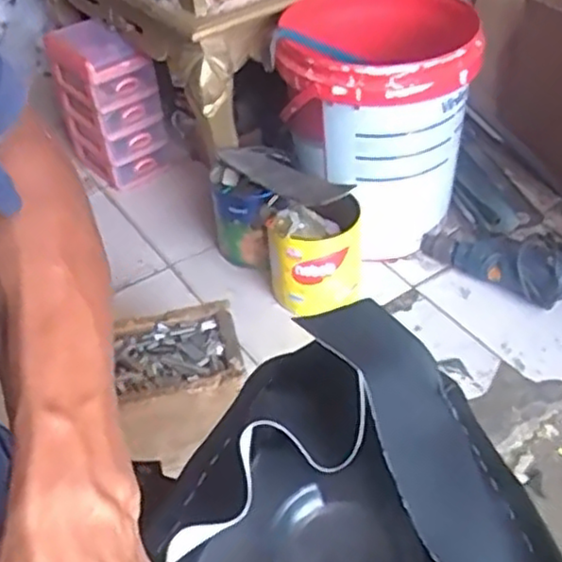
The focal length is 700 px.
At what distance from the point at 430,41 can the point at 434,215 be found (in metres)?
0.296

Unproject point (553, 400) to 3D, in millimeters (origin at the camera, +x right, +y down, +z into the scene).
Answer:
(386, 168, 973)

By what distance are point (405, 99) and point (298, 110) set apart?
0.168m

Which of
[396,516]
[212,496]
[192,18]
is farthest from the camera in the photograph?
[192,18]

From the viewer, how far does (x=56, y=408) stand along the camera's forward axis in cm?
31.7

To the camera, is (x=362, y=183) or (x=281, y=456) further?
(x=362, y=183)

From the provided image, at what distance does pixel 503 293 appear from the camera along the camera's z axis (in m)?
1.103

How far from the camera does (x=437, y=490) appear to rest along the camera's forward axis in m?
0.410

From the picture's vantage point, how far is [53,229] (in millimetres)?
371

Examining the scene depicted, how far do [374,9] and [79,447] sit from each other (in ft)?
3.230

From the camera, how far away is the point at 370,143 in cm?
102.1

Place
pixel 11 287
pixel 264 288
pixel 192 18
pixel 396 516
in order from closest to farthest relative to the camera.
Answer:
pixel 11 287
pixel 396 516
pixel 192 18
pixel 264 288

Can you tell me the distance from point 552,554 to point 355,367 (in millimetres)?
157

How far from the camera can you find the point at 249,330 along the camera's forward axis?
3.686ft

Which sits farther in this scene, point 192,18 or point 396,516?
point 192,18

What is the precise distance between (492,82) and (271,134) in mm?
427

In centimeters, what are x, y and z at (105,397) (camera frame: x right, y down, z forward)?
(-8.5, 5.6, 34.2)

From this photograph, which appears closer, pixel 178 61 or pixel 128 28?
pixel 178 61

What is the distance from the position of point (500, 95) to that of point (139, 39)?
0.661 metres

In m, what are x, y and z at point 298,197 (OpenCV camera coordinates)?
(0.027, -0.129, 1.082)

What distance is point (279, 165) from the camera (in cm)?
113.8

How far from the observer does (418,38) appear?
3.332 feet

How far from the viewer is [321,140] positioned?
1053 millimetres
